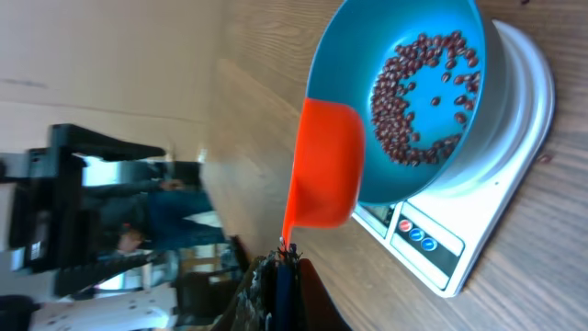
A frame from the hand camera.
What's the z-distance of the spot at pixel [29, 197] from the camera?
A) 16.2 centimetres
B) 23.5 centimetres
B
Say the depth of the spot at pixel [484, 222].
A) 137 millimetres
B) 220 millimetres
B
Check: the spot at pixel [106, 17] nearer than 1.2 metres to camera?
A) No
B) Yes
B
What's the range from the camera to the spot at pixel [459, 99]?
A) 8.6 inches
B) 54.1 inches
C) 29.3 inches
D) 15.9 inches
A
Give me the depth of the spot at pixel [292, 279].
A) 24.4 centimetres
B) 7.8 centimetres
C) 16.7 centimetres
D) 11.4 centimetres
B
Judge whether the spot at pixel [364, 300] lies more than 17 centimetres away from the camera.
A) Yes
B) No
A
